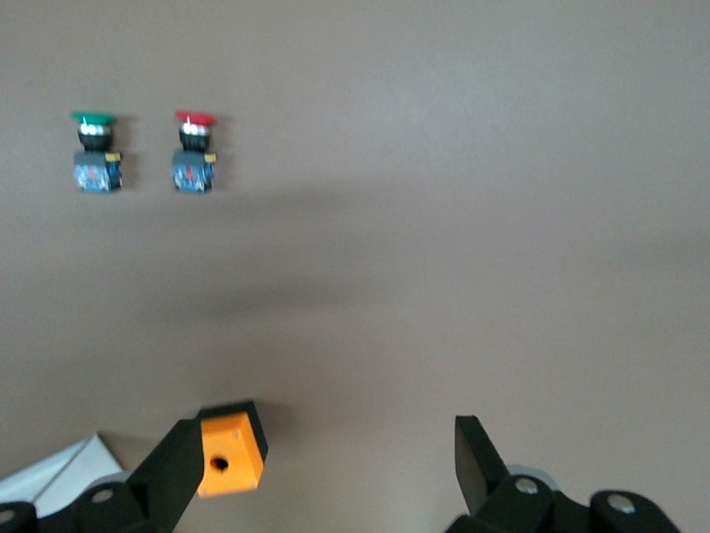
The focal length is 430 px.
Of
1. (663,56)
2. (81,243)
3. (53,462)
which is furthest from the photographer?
(53,462)

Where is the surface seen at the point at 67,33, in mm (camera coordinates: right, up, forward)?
(-293, 236, 429)

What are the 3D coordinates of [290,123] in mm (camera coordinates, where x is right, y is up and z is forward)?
(-71, 152, 450)

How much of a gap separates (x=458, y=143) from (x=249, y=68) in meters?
0.230

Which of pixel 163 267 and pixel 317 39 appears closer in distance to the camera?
pixel 317 39

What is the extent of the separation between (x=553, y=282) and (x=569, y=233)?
0.058 meters

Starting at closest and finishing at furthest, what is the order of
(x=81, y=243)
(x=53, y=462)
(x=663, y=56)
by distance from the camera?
1. (x=663, y=56)
2. (x=81, y=243)
3. (x=53, y=462)

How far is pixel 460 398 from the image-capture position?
533mm

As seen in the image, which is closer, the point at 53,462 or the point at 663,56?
the point at 663,56

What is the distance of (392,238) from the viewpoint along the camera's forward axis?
0.481 m

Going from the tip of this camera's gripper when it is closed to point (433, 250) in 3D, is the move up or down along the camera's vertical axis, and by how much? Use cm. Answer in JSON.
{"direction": "up", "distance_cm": 8.0}

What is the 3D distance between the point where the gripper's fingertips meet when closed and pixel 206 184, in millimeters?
350

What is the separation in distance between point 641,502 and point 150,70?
510 millimetres

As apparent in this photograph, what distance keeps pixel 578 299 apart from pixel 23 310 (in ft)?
2.153

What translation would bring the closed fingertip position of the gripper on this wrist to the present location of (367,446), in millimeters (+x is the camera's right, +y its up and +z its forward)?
(24, -171, 389)

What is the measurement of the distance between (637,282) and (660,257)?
37 millimetres

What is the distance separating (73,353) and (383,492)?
1.419ft

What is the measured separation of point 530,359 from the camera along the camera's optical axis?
1.698ft

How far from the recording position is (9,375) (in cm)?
53.0

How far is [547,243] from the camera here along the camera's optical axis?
1.575 ft

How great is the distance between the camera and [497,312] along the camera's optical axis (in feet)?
1.649

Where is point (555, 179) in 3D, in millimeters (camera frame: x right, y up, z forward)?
(214, 96, 462)

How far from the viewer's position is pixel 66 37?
1.412 ft

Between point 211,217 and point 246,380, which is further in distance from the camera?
point 246,380

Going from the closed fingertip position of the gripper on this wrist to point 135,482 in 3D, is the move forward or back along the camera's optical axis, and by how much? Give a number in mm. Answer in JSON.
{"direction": "back", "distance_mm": 49}

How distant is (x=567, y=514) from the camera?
10.0 cm

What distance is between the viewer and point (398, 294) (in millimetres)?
498
